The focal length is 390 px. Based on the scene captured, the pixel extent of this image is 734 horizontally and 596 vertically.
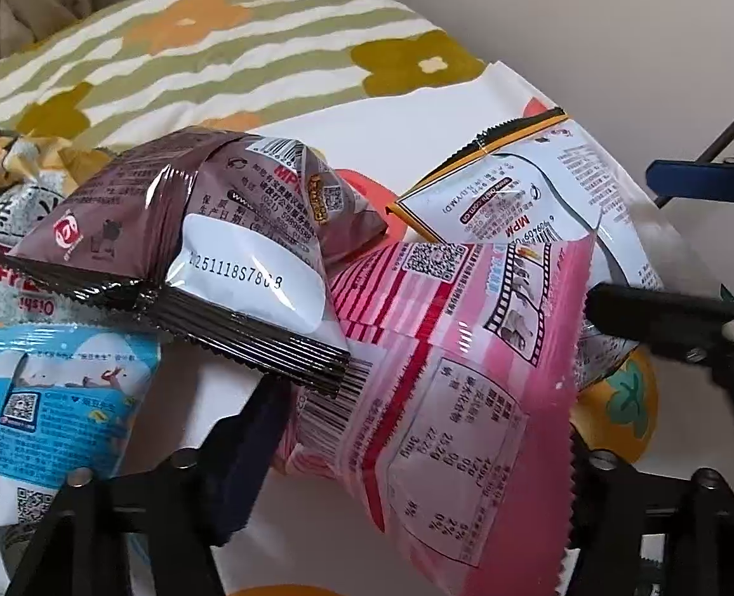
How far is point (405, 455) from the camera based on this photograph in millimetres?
78

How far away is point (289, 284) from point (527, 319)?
0.180 ft

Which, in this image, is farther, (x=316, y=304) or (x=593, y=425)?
(x=593, y=425)

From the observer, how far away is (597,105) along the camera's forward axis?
586 mm

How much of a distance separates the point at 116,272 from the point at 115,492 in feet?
0.18

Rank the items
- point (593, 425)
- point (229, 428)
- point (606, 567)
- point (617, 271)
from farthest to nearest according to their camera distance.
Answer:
point (593, 425) → point (617, 271) → point (229, 428) → point (606, 567)

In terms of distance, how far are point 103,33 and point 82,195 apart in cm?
93.9

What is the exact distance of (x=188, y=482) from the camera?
2.70 inches

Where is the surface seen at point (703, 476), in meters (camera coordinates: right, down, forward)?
(0.069, 0.039, 0.053)

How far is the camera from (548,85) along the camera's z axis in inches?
26.09

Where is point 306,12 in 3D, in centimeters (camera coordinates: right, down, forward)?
(-14.3, -61.6, 68.1)

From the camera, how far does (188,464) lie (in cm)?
7.4

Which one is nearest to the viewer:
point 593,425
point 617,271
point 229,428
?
point 229,428

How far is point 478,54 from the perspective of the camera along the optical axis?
2.582ft

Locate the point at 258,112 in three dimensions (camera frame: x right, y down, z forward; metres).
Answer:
(-0.159, -0.261, 0.501)

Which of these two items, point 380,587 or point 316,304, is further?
point 380,587

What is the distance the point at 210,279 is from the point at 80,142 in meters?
0.59

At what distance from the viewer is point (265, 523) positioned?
120mm

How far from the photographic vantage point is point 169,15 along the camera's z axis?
64.2 cm

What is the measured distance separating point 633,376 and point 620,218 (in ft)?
0.35

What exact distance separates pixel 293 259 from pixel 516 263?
5.5cm

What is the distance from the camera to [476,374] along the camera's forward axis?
0.261ft

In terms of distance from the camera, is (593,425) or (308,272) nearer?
(308,272)
